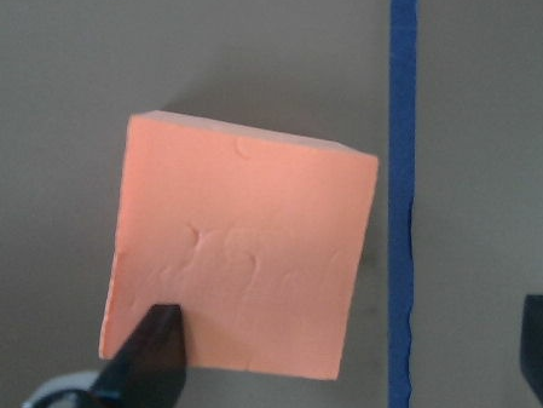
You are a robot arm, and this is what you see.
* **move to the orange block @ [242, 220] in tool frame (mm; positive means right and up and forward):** [-27, 32, -17]
